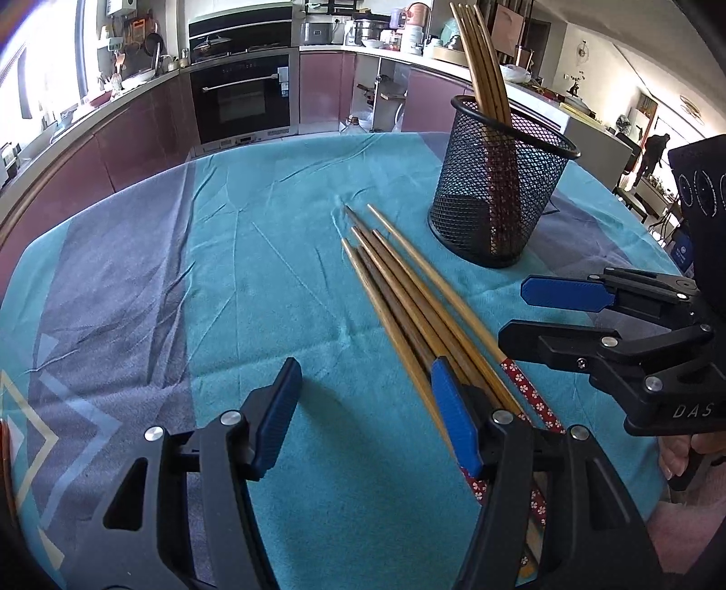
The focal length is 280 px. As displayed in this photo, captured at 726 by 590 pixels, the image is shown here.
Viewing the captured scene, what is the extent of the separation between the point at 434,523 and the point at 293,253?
0.164m

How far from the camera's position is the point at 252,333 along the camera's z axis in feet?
0.434

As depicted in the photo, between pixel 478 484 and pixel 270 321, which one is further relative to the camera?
pixel 270 321

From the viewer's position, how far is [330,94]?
1798 mm

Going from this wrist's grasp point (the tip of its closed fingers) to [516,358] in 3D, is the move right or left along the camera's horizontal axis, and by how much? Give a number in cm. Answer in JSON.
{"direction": "right", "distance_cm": 6.4}

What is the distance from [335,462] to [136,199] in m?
0.275

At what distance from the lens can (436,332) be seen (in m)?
0.140

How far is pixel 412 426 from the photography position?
111mm

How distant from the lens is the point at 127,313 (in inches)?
5.00

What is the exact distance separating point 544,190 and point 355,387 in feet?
0.498

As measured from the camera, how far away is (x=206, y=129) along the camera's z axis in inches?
64.19

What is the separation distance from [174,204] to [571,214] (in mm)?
405

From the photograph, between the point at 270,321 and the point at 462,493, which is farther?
the point at 270,321

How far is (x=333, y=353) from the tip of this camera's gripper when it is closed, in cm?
1.6

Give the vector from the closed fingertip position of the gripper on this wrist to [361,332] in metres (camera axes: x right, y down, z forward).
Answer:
(-0.001, -0.015, 0.009)

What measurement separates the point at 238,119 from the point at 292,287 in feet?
7.371

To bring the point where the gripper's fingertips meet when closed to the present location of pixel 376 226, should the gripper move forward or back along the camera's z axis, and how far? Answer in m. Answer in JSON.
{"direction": "forward", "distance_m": 0.061}

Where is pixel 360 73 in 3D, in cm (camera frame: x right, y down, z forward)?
(-3.5, -148.0, 146.0)

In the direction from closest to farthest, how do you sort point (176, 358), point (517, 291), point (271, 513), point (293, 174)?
point (271, 513) < point (176, 358) < point (517, 291) < point (293, 174)

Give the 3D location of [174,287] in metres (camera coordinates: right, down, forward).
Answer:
(-0.117, -0.003, 0.143)

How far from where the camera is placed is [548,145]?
0.339 feet

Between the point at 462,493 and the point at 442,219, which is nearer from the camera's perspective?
the point at 462,493

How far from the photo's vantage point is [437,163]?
266mm

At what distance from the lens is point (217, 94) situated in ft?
4.734

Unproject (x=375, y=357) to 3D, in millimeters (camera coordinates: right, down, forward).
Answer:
(5, 31, 132)

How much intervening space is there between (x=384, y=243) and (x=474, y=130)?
0.091m

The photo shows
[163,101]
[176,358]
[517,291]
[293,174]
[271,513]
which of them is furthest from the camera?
[163,101]
